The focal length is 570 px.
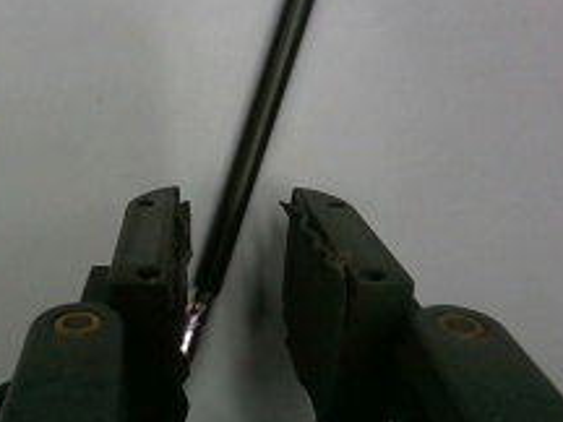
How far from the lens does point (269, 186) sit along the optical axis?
0.380 feet

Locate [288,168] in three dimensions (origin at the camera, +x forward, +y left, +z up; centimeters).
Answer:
(11.6, -0.1, 0.9)

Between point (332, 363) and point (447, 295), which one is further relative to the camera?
point (447, 295)

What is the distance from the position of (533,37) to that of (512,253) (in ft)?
0.137

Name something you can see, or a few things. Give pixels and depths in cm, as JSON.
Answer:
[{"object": "rod", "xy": [269, 102], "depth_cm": 11.3}]

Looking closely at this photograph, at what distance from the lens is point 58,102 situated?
0.112 meters

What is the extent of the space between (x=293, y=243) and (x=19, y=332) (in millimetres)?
64

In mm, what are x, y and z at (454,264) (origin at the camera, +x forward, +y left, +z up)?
(119, -33, -11)

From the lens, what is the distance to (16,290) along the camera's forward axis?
0.113m

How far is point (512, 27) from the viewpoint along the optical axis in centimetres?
11.8

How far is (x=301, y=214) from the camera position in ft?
0.303

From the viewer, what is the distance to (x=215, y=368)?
4.59 inches

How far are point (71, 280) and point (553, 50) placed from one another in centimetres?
10.5

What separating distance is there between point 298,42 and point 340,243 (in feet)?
0.165

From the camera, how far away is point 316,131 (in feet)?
0.381

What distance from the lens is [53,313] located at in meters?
0.067

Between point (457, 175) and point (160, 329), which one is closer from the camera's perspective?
point (160, 329)
